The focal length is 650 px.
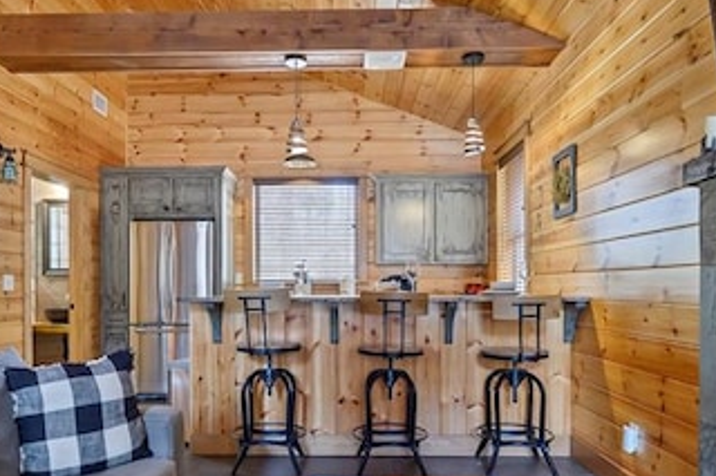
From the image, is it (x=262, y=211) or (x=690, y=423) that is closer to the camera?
(x=690, y=423)

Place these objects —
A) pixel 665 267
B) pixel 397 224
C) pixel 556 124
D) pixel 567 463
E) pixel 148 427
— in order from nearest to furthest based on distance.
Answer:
pixel 148 427 → pixel 665 267 → pixel 567 463 → pixel 556 124 → pixel 397 224

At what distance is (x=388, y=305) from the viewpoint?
4411mm

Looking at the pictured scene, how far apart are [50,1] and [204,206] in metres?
2.14

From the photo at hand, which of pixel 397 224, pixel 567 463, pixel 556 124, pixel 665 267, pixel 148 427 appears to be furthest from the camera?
pixel 397 224

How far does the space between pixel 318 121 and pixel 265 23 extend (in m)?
2.73

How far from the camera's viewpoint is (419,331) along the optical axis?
177 inches

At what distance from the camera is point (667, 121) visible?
125 inches

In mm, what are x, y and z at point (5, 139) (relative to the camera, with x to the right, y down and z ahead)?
(-2663, -712, 4969)

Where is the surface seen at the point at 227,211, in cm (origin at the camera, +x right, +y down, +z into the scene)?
(-136, -24, 673)

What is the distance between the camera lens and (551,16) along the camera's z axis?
446 centimetres

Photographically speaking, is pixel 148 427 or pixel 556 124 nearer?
pixel 148 427

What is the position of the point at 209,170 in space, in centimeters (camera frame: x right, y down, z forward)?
(-150, -63, 662)

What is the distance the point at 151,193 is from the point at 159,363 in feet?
5.66

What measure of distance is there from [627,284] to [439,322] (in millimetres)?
1344

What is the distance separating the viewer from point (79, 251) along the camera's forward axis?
6223 millimetres

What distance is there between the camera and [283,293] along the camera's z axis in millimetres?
4178

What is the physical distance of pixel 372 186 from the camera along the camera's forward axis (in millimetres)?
7301

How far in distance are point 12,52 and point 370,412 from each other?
11.6ft

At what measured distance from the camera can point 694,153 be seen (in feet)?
9.49

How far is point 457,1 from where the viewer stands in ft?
15.4

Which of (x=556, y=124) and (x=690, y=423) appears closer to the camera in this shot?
(x=690, y=423)

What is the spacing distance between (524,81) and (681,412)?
132 inches
